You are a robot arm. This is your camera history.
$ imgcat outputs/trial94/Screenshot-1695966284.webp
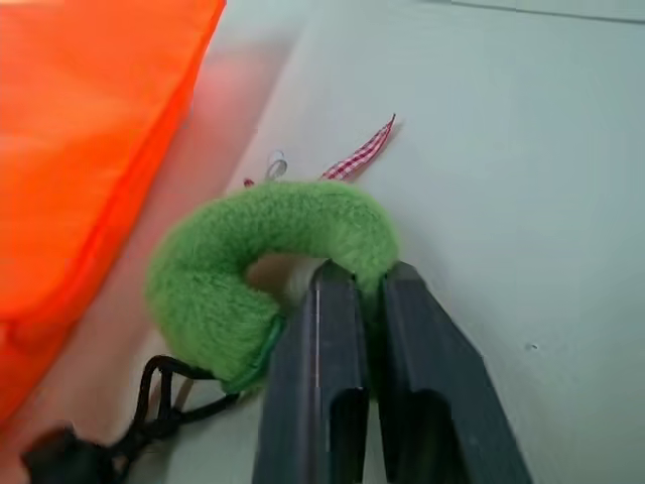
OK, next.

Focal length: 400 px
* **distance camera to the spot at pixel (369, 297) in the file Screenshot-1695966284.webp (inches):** 3.1
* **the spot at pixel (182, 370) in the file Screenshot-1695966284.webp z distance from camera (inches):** 3.8
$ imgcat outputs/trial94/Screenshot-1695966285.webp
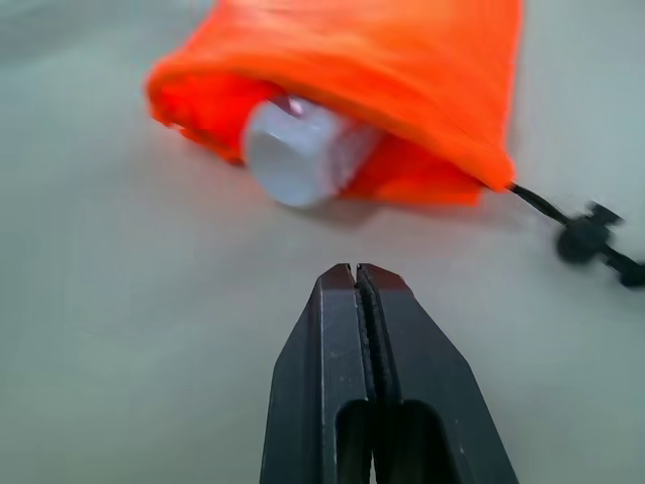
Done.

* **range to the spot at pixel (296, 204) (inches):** 5.4
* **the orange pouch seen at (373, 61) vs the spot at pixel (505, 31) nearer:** orange pouch seen at (373, 61)
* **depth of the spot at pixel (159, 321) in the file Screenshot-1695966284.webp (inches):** 3.3
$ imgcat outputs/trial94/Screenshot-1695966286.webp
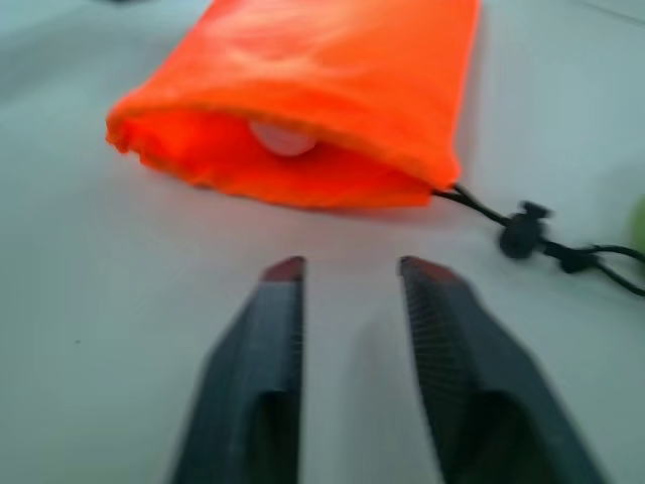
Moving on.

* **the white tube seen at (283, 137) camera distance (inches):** 6.0
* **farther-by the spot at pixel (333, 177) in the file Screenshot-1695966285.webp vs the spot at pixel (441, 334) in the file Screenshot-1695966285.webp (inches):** 2.5
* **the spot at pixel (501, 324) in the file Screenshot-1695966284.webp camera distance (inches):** 3.7
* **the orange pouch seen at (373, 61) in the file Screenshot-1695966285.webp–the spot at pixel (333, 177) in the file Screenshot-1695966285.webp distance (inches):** 1.6
